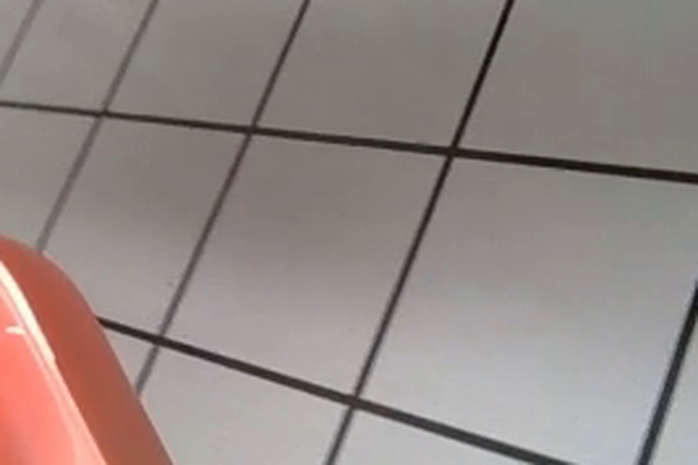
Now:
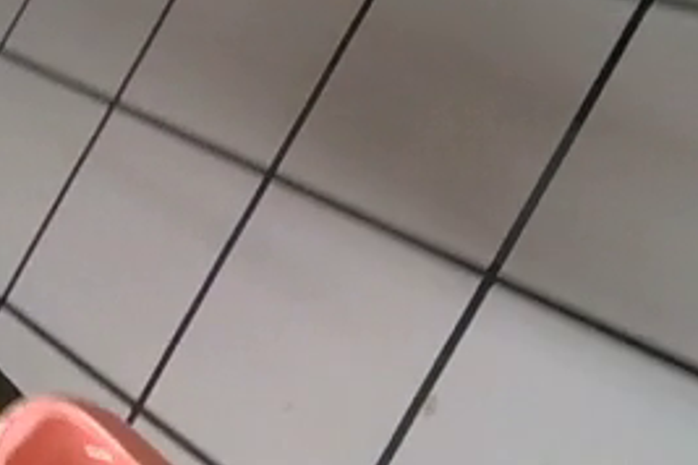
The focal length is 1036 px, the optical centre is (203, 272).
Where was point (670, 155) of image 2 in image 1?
[485, 279]
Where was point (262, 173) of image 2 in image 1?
[152, 340]
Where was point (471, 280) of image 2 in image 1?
[339, 408]
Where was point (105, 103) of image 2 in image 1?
hidden
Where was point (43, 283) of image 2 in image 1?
out of view
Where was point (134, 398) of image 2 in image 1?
out of view
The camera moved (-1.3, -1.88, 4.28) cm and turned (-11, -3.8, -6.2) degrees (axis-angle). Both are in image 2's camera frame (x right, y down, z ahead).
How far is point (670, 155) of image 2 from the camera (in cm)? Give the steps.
Same point in image 1: (485, 279)
Lens distortion: small
Without the rotation = (485, 279) rotated by (11, 3.8, 6.2) degrees = (574, 112)
Disparity in x = 574 - 670 = -96 px
Pixels from centre = 574 - 203 = 371 px
Depth = (focal length * move right - pixels from centre * move ahead) / disparity = (1036 * (-1.3) - 371 * 4.28) / (-96) = (-1346.8 - 1587.88) / (-96) = -2934.68 / (-96) = 30.6 cm
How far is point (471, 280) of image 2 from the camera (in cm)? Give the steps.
Same point in image 1: (339, 408)
Lens distortion: small
Without the rotation = (339, 408) rotated by (11, 3.8, 6.2) degrees = (403, 227)
Disparity in x = 403 - 471 = -68 px
Pixels from centre = 403 - 203 = 200 px
Depth = (focal length * move right - pixels from centre * move ahead) / disparity = (1036 * (-1.3) - 200 * 4.28) / (-68) = (-1346.8 - 856) / (-68) = -2202.8 / (-68) = 32.4 cm
